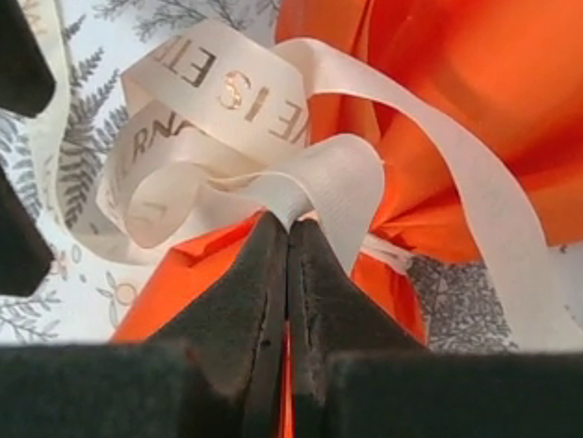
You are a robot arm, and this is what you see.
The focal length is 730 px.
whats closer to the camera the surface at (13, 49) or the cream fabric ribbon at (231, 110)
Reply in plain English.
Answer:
It's the cream fabric ribbon at (231, 110).
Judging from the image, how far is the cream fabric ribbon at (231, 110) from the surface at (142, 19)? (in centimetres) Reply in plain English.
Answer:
Somewhere around 14.7 cm.
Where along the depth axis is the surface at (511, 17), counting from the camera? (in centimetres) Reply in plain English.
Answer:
I'd estimate 20.7 cm.
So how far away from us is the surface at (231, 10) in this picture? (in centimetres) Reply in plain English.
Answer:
29.0 cm from the camera.
